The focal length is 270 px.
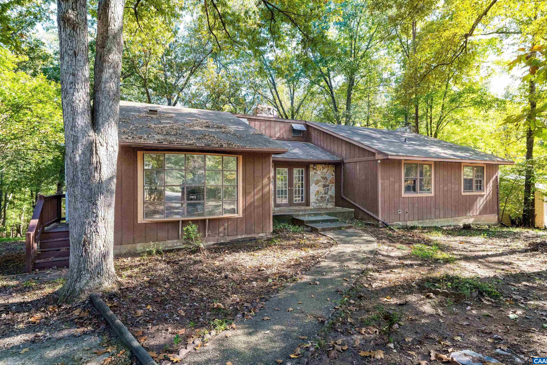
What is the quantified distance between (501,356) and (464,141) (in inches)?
732

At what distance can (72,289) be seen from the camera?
153 inches

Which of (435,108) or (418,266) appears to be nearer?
(418,266)

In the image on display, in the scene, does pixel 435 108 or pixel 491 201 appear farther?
pixel 435 108

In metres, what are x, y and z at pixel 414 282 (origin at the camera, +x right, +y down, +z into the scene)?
(2.33, 1.66, 4.53)

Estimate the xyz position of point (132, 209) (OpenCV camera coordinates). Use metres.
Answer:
(-3.29, 0.64, 6.41)

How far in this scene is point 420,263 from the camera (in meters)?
5.59

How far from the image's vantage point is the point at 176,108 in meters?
9.82

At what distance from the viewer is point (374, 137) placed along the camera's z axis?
12.0 metres

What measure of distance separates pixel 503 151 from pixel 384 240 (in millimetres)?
14204

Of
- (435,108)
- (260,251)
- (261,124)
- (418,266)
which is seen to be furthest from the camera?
(435,108)

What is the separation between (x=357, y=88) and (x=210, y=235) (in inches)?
750

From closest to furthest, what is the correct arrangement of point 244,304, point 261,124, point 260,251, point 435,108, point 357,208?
point 244,304
point 260,251
point 357,208
point 261,124
point 435,108

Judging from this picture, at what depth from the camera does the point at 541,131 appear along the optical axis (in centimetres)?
249

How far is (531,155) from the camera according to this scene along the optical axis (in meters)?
12.8

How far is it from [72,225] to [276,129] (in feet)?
33.6

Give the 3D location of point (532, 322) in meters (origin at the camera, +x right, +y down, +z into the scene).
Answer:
(3.18, 1.72, 3.36)

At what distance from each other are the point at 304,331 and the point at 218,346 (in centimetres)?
94

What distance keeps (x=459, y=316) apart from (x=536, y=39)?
749cm

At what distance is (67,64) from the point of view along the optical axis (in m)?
3.87

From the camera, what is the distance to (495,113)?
16.7 meters

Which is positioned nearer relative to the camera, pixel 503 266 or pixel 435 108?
pixel 503 266

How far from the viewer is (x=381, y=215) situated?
9.73 m
